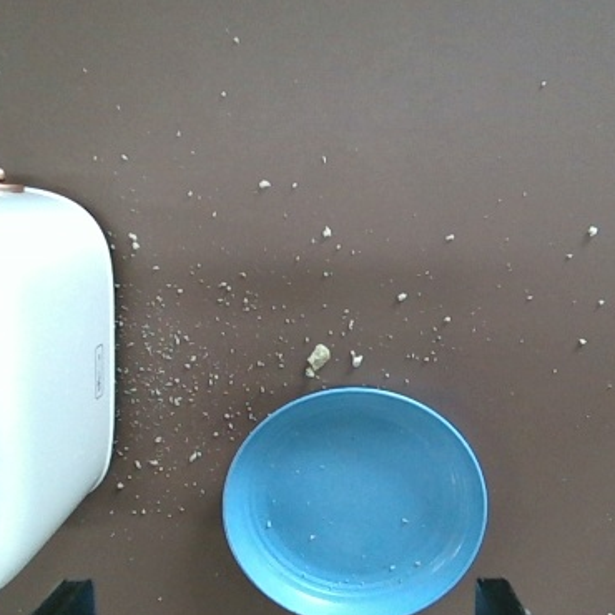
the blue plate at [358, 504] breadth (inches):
7.7
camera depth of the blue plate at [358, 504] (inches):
19.7
